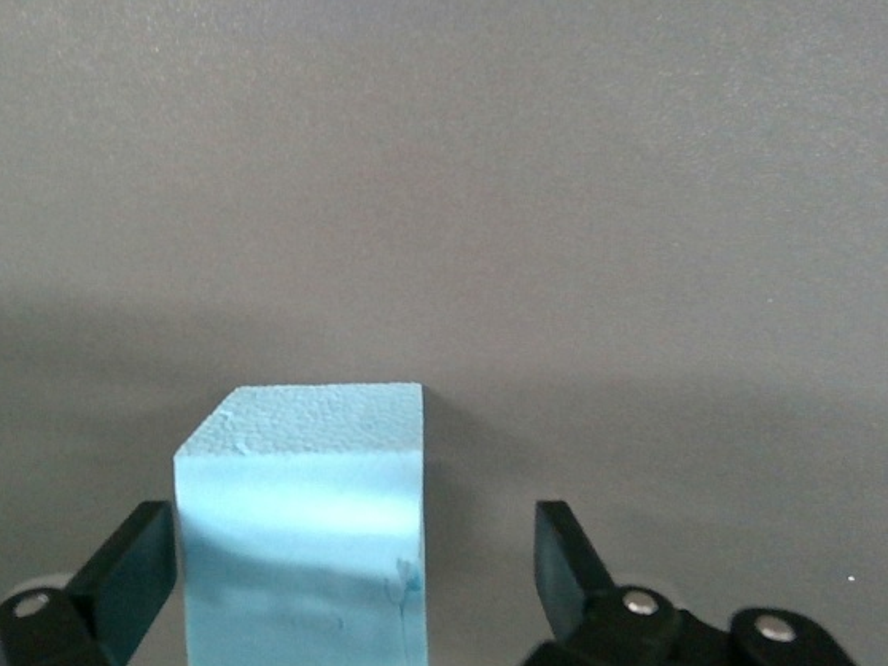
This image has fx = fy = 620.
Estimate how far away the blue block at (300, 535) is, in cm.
13.9
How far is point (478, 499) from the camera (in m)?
0.196
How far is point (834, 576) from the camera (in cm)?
19.8
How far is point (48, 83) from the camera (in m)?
0.182
